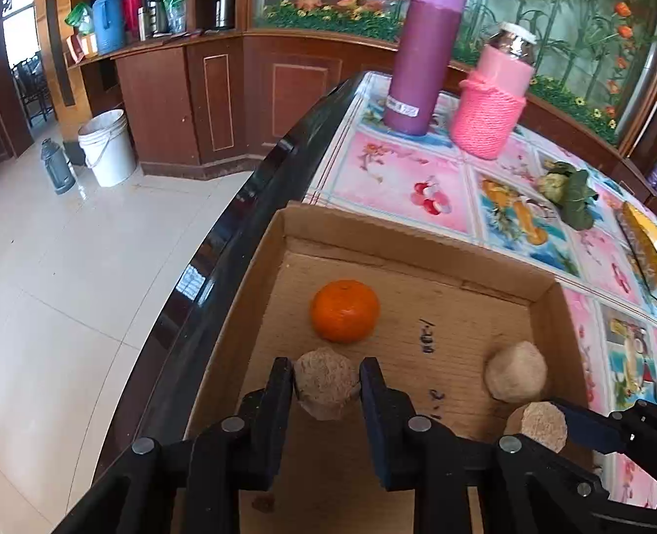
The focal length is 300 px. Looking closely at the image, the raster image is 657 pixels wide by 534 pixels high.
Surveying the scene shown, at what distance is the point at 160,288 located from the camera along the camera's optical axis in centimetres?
101.7

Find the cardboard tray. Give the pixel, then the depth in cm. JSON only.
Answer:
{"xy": [427, 251], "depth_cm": 18.4}

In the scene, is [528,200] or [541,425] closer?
[541,425]

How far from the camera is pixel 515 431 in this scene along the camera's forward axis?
0.107 metres

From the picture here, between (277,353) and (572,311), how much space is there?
0.256 m

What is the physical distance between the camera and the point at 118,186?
136.0 centimetres

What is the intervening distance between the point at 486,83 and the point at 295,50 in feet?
3.339

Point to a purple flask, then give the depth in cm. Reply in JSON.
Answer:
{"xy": [427, 49], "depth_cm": 26.0}

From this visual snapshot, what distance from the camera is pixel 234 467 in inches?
2.47

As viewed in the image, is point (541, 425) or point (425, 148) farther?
point (425, 148)

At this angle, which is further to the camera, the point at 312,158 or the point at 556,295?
the point at 312,158

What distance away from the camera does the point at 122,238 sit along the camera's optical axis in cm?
114.3

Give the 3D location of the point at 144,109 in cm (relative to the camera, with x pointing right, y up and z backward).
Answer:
(-86.3, 76.3, -109.4)

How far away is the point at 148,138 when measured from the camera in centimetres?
123.0

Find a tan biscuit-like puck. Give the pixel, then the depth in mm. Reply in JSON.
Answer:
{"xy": [326, 388], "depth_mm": 108}

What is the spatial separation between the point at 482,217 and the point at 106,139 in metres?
1.672

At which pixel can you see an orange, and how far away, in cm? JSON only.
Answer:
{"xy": [344, 310], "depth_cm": 14.8}

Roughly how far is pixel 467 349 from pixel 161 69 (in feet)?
4.610

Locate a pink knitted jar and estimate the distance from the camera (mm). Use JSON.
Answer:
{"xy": [493, 93], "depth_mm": 269}

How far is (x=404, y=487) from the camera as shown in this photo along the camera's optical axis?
0.062 metres

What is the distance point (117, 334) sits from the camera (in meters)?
0.878

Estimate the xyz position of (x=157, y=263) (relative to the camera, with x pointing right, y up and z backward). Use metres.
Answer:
(-0.690, 0.024, -1.084)
